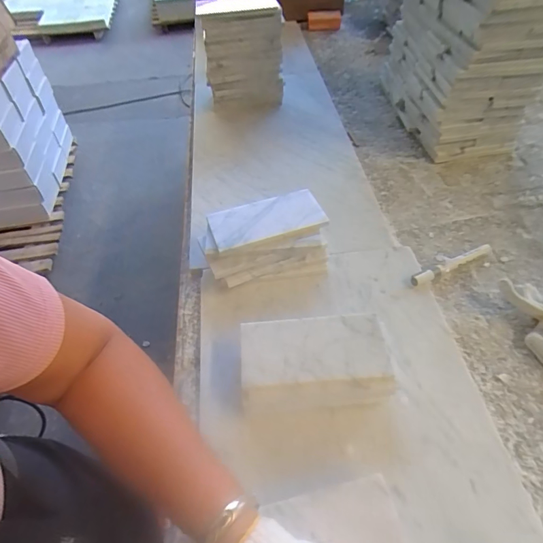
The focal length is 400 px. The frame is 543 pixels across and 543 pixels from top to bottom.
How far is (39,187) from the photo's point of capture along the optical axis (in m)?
1.447

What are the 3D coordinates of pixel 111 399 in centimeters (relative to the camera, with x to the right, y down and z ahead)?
(-12.3, 9.8, 31.1)

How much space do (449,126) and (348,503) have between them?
59.3cm

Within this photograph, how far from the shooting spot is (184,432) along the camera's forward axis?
12.09 inches

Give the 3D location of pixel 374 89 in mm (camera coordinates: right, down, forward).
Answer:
(219, -386, 859)

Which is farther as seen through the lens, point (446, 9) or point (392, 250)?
point (446, 9)

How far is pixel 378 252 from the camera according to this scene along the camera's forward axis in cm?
56.8

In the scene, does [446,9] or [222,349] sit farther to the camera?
[446,9]

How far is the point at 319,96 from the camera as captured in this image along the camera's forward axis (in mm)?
780

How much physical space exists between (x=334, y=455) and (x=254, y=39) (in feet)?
2.089

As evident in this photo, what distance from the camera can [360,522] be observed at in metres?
0.336

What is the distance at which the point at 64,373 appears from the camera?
0.311 m

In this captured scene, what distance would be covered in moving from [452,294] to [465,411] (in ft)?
0.524

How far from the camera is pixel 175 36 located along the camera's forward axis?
6.206 ft

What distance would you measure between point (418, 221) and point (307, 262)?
8.14 inches

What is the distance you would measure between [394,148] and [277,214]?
337 mm

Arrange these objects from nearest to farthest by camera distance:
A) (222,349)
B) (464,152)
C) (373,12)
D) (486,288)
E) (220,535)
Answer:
1. (220,535)
2. (222,349)
3. (486,288)
4. (464,152)
5. (373,12)

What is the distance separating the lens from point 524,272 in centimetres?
55.6

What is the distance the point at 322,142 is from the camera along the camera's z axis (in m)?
0.713

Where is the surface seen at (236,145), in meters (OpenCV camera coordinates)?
(-0.063, -0.224, 0.724)

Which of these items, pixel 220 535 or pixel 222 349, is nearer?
pixel 220 535

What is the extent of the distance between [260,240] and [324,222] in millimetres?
88

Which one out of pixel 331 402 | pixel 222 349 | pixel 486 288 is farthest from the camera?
pixel 486 288
